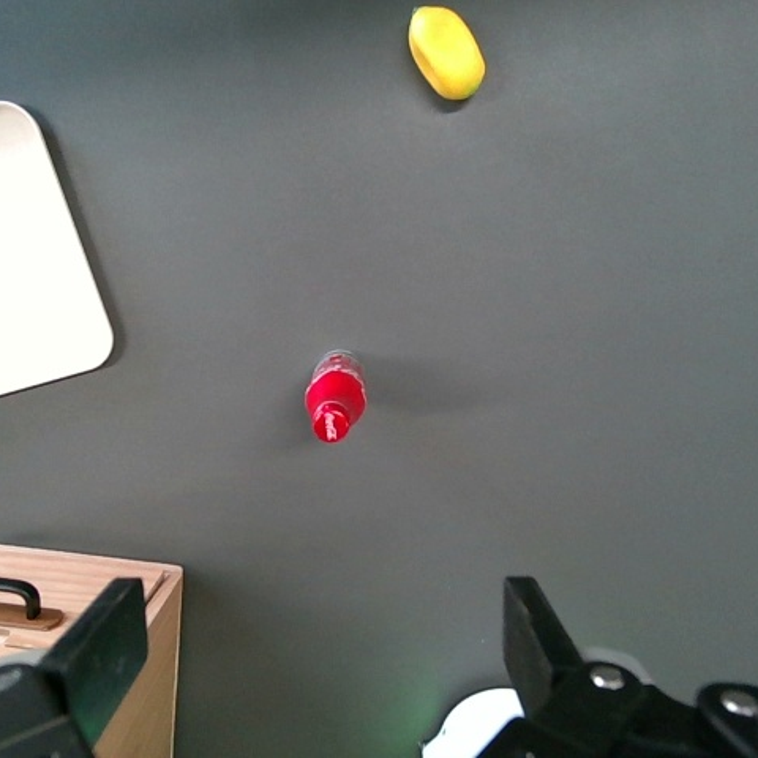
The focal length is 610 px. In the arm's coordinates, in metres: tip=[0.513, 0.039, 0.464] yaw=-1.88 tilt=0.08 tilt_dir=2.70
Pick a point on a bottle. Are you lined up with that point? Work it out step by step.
Bottle: pixel (337, 390)
Where the gripper would land: (352, 340)
Offset right in the picture ≈ -0.010 m
Offset up in the picture ≈ -0.023 m
Picture right, in the arm's axes = (cos(yaw), sin(yaw)) = (cos(-1.88), sin(-1.88)) = (-0.304, -0.953)
Picture up, in the arm's axes = (-sin(yaw), cos(yaw)) = (0.953, -0.304)
Move = offset right * picture right + offset up * picture up = -0.010 * (-0.304, -0.953) + (-0.023) * (0.953, -0.304) = (-0.019, 0.017) m
New position = tip + move = (0.513, 0.039) + (-0.019, 0.017) = (0.494, 0.056) m
Length of the move = sqrt((-0.019)^2 + 0.017^2) = 0.025 m
Lined up (within 0.02 m)? 0.025 >= 0.02, so no
